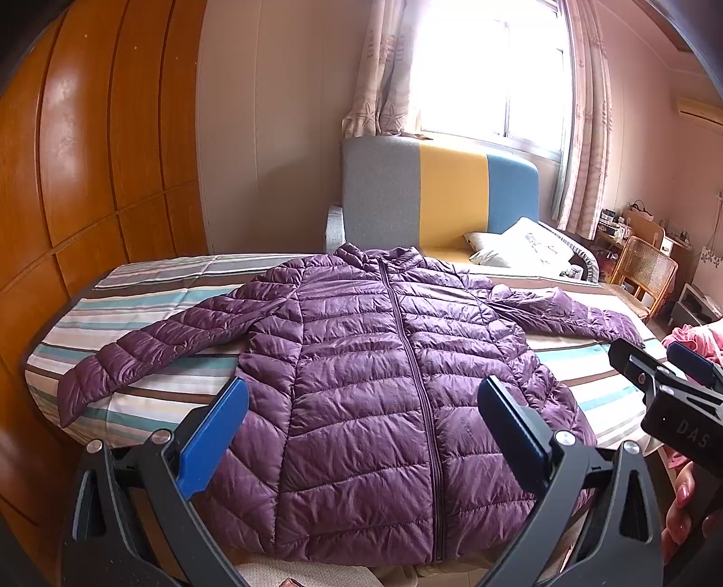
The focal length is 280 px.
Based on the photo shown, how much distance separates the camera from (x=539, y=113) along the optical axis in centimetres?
127.7

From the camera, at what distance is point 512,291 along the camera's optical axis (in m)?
0.543

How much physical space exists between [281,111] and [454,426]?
65.70 inches

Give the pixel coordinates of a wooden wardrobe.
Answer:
(90, 181)

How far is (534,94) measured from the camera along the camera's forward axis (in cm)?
119.9

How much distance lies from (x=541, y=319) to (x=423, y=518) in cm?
41.5

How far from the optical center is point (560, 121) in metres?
1.280

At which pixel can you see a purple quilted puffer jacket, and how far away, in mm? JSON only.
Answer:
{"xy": [375, 375], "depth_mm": 318}

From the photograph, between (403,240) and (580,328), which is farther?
(403,240)

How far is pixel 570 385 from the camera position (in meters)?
0.329

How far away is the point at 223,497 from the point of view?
19.3cm

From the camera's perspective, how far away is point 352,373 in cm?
31.8

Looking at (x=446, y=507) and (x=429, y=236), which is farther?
(x=429, y=236)

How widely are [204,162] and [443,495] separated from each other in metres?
1.889

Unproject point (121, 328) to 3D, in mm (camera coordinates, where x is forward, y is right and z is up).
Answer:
(417, -496, -56)

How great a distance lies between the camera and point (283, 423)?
263 mm

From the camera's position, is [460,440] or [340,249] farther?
[340,249]

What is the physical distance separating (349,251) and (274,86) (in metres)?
1.333

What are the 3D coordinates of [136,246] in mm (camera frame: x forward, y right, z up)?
(951, -1022, 251)
